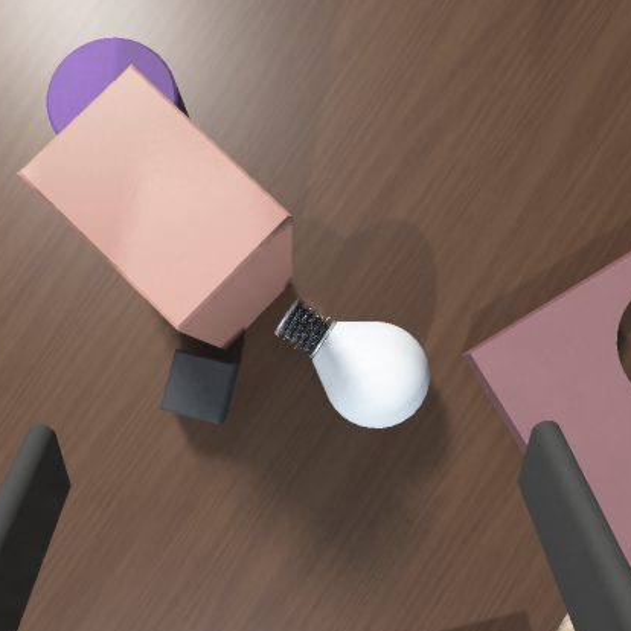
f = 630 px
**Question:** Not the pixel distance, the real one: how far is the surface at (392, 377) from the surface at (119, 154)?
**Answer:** approximately 4.5in

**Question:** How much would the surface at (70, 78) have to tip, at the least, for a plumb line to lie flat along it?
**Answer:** approximately 90°

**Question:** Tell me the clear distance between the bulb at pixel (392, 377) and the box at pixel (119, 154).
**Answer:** approximately 0.3in

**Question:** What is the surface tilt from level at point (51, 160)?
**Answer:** approximately 0°

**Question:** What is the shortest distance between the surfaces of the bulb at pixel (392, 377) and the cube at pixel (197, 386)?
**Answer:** approximately 0.7in

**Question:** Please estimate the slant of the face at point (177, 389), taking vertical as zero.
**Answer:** approximately 90°

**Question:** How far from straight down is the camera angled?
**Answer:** approximately 6°

